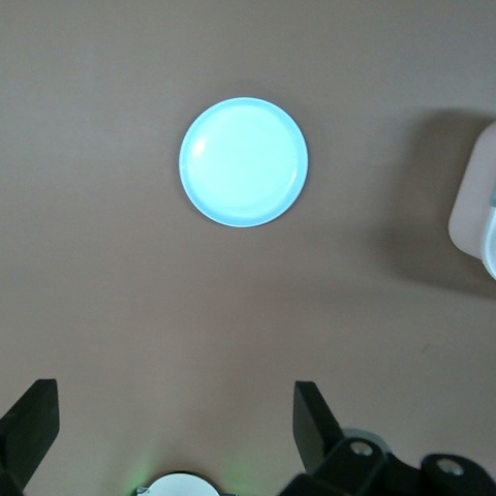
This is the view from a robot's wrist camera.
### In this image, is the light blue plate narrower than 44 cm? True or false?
True.

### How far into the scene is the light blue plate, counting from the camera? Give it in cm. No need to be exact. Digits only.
59

